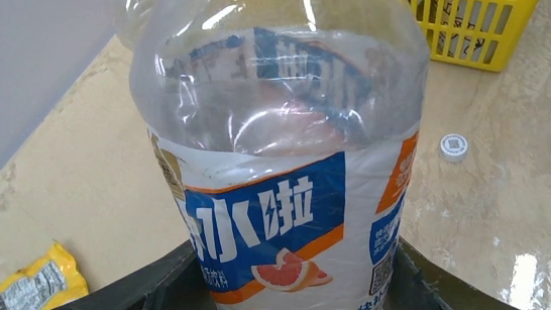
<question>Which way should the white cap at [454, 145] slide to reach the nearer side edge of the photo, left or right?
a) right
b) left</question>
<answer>a</answer>
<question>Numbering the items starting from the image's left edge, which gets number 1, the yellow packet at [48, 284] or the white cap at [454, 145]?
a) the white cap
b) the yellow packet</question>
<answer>b</answer>
